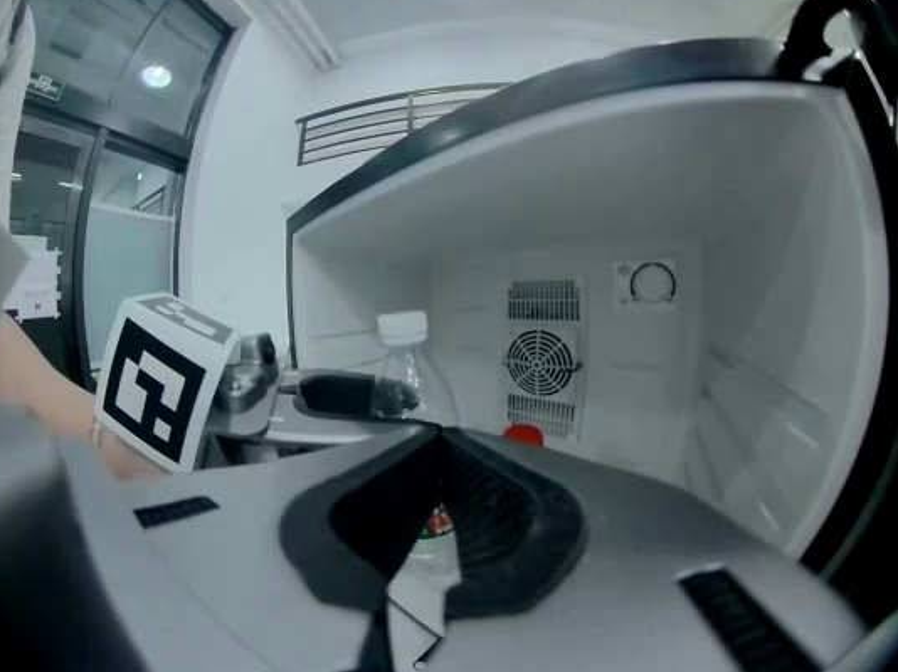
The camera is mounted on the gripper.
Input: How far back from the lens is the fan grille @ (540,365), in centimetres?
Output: about 28 centimetres
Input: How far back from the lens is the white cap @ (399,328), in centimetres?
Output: about 16 centimetres
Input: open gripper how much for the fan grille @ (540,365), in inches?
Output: about 3 inches
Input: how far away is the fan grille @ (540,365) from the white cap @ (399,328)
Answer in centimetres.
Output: about 20 centimetres
